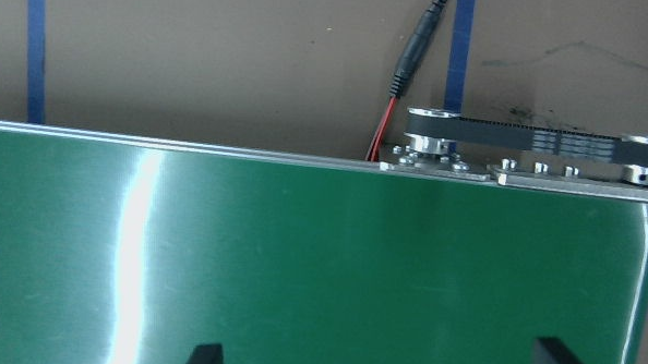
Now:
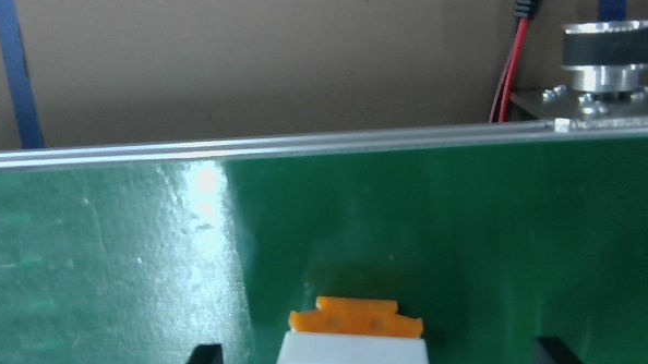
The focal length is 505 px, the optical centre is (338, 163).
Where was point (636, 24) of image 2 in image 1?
[446, 115]
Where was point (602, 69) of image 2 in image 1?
[426, 138]
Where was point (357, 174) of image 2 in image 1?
[261, 176]
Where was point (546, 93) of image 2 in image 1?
[395, 148]
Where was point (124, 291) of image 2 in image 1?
[95, 230]
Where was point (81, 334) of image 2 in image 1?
[57, 256]
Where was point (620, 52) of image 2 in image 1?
[436, 130]
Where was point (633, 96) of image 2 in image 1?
[442, 158]
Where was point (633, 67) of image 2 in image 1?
[443, 140]
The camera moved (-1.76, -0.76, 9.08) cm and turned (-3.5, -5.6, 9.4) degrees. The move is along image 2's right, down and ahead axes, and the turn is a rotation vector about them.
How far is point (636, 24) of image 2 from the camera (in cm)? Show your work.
Same point in image 1: (446, 115)
Lens distortion: small
Corrected for the turn = (446, 115) rotated by (3.5, 5.6, -9.4) degrees = (488, 60)
Shift in x = 488 − 636 = -148 px
Pixels from centre = 488 − 338 = 150 px
Depth = (focal length × move right − pixels from centre × move ahead) ÷ shift = (505 × (-1.76) − 150 × 9.08) ÷ (-148) = (-888.8 − 1362) ÷ (-148) = -2250.8 ÷ (-148) = 15.2 cm
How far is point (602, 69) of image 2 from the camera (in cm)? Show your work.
Same point in image 1: (426, 138)
Lens distortion: small
Corrected for the turn = (426, 138) rotated by (3.5, 5.6, -9.4) degrees = (470, 88)
Shift in x = 470 − 602 = -132 px
Pixels from centre = 470 − 338 = 132 px
Depth = (focal length × move right − pixels from centre × move ahead) ÷ shift = (505 × (-1.76) − 132 × 9.08) ÷ (-132) = (-888.8 − 1198.56) ÷ (-132) = -2087.36 ÷ (-132) = 15.8 cm
